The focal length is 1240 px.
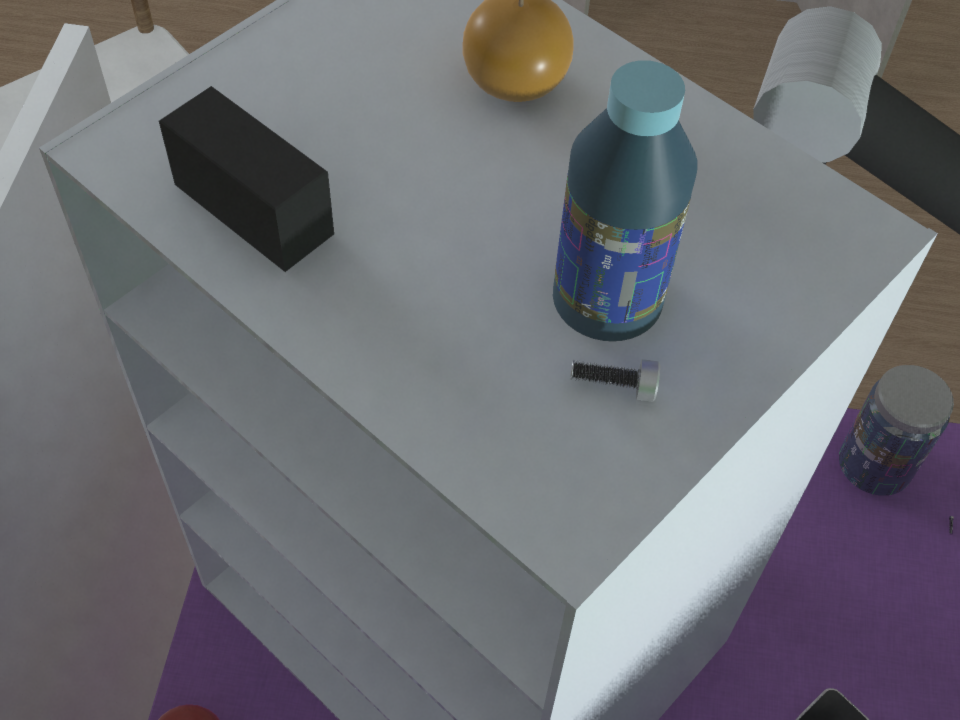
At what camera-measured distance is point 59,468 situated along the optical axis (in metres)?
1.061

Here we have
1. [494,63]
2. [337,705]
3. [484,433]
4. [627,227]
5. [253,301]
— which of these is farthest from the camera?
[337,705]

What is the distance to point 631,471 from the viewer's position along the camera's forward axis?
0.559 metres

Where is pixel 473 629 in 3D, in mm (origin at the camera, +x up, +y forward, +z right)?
(-143, 661, -3)

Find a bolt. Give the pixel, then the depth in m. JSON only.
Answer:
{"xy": [623, 376], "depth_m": 0.573}

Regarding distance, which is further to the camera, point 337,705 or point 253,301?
point 337,705

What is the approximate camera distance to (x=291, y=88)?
0.689 m

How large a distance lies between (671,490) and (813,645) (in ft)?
2.047

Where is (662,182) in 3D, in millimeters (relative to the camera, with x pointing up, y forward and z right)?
(74, 516, 76)

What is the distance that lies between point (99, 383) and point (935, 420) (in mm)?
747

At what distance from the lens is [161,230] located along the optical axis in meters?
0.630

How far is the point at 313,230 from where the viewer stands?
61.3cm

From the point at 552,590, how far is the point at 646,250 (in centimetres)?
15.2

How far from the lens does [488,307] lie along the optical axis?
0.609 metres

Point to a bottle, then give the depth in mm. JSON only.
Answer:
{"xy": [625, 206], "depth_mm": 519}

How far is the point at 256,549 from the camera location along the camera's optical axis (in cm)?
98.7

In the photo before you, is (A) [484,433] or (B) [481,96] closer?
(A) [484,433]

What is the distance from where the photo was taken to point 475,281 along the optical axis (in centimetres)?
61.7

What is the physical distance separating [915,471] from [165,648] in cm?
86.5
